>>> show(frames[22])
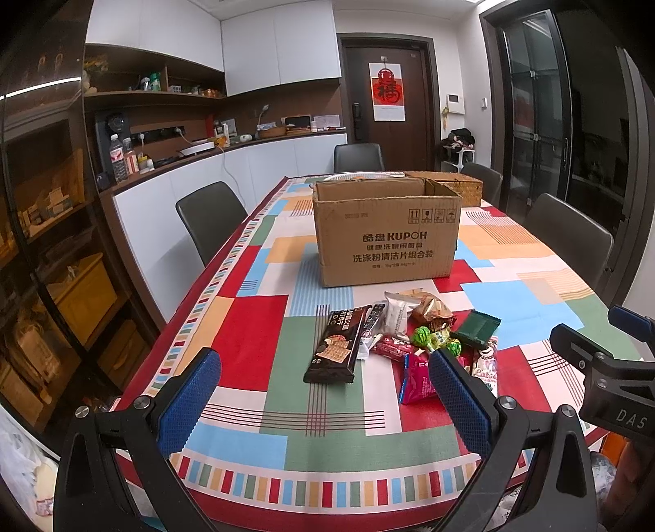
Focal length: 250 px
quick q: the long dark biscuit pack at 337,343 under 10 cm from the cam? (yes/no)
No

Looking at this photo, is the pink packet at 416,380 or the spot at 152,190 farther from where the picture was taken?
spot at 152,190

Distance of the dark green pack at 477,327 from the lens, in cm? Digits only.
29.0

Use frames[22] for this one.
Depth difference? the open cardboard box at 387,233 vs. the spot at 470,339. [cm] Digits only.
9.7

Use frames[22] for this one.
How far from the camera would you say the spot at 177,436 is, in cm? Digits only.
6.3

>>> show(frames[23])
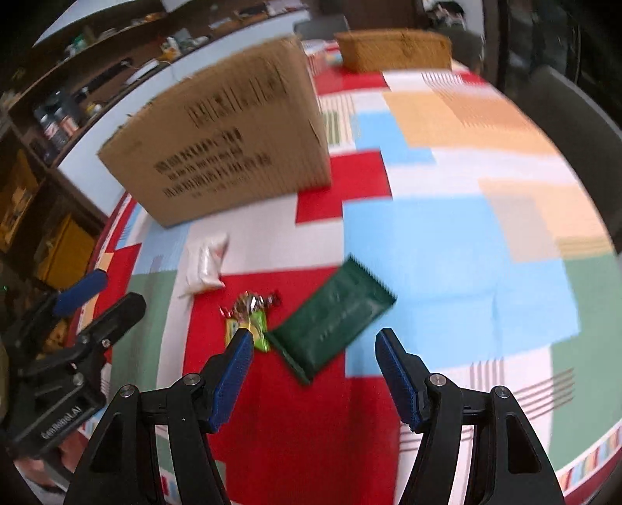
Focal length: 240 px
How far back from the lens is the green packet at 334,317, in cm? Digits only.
16.3

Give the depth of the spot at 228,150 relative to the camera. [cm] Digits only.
18.4

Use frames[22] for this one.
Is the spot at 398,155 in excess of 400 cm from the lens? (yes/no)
No

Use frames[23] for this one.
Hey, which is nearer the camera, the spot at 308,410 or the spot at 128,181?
spot at 308,410

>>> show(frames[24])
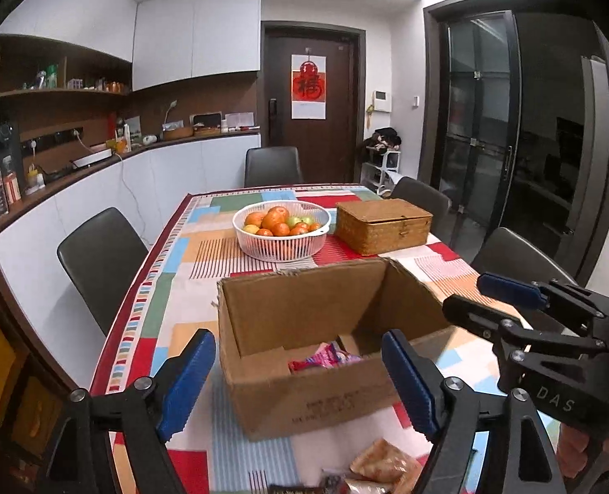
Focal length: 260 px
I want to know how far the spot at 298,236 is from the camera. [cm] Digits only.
55.5

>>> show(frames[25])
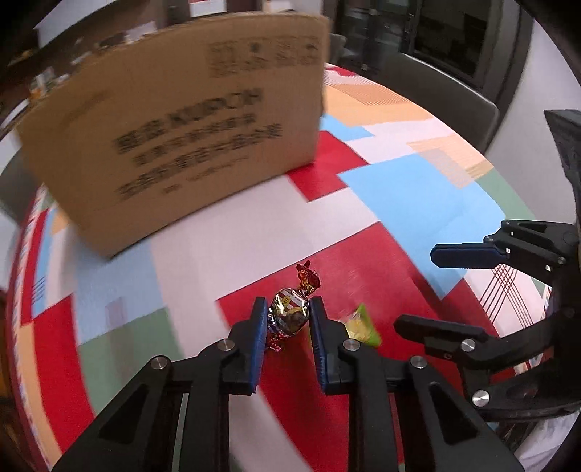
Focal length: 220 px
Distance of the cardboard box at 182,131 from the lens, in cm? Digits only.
11.8

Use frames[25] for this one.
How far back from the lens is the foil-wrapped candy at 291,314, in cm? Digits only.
11.8

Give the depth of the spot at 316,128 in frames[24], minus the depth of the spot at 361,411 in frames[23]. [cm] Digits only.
213.9

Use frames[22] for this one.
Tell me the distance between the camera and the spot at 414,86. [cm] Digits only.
189.4

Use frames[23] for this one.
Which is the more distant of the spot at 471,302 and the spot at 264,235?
spot at 264,235

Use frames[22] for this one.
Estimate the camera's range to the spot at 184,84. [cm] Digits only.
135.4

